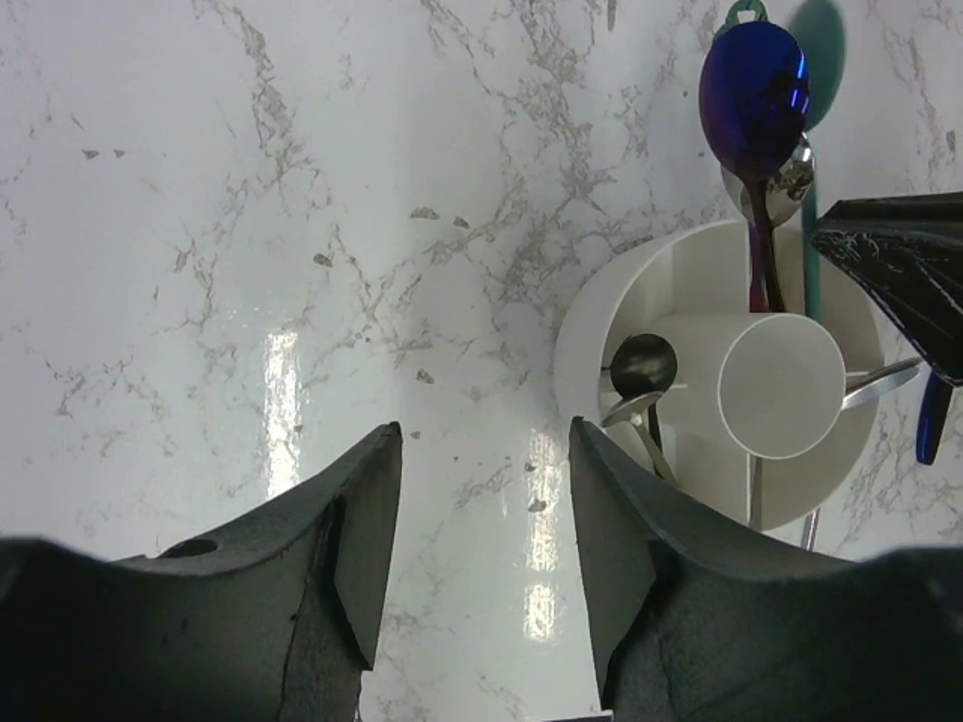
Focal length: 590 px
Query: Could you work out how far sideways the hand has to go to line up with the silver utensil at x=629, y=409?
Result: right: 0.062 meters
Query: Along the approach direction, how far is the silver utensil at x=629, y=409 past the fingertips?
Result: 0.066 meters
